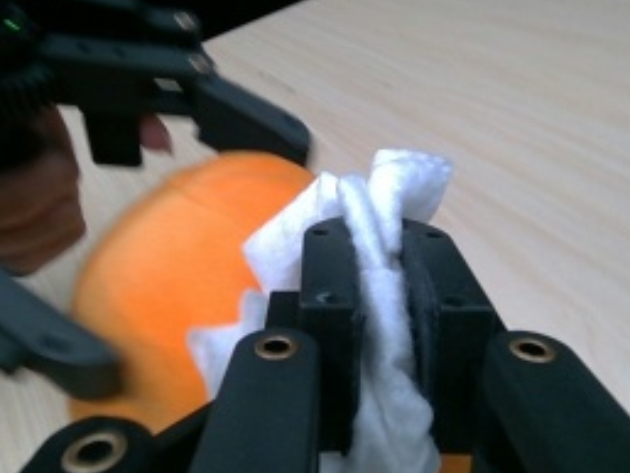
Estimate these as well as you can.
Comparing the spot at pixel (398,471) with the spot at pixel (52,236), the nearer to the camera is the spot at pixel (398,471).
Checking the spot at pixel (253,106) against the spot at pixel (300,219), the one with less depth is the spot at pixel (300,219).
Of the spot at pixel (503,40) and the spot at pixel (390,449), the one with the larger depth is the spot at pixel (503,40).
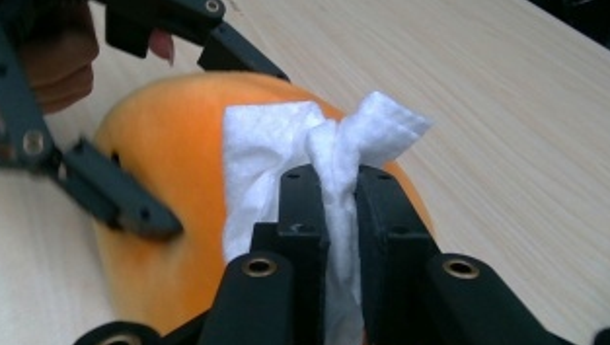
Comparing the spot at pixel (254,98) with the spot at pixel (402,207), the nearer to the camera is the spot at pixel (402,207).
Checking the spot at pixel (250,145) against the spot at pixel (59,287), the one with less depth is the spot at pixel (250,145).
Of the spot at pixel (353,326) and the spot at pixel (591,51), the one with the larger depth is the spot at pixel (591,51).
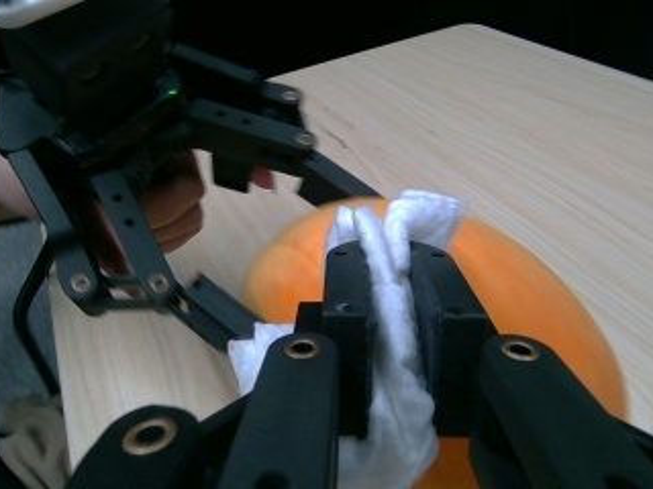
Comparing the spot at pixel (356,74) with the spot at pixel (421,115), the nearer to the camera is the spot at pixel (421,115).
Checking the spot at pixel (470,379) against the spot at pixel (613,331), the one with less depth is the spot at pixel (470,379).
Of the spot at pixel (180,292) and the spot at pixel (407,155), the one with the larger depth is the spot at pixel (407,155).
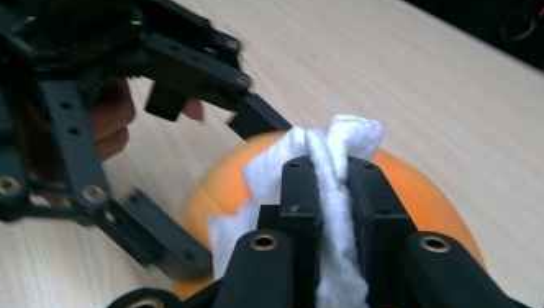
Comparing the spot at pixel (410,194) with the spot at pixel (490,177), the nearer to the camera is the spot at pixel (410,194).
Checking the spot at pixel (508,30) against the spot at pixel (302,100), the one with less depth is the spot at pixel (302,100).
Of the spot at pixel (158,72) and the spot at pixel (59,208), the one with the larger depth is the spot at pixel (158,72).
